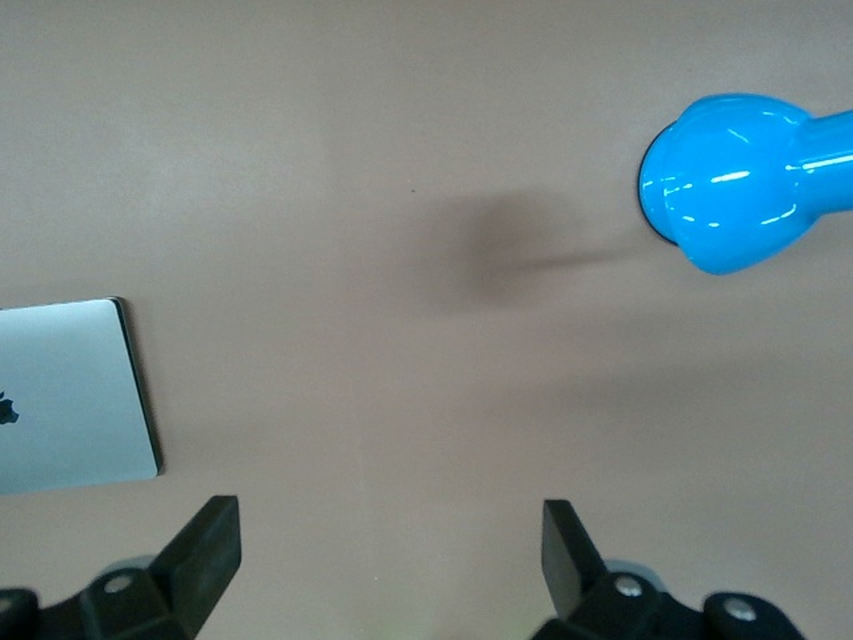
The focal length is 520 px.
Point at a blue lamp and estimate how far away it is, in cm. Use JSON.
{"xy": [744, 172], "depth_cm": 31.2}
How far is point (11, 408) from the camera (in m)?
0.567
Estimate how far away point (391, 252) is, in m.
0.556
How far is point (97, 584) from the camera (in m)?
0.105
